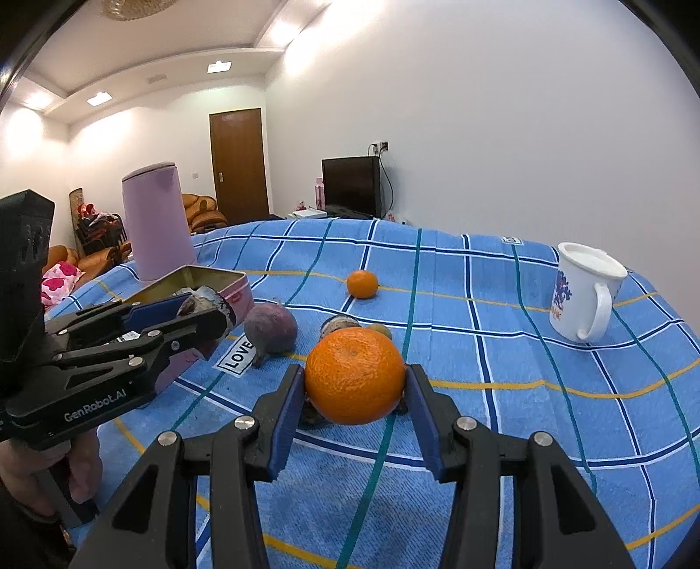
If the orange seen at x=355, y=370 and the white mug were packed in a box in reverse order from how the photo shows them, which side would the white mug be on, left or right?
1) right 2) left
2) left

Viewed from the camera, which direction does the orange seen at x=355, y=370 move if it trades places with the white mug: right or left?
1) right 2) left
1) right

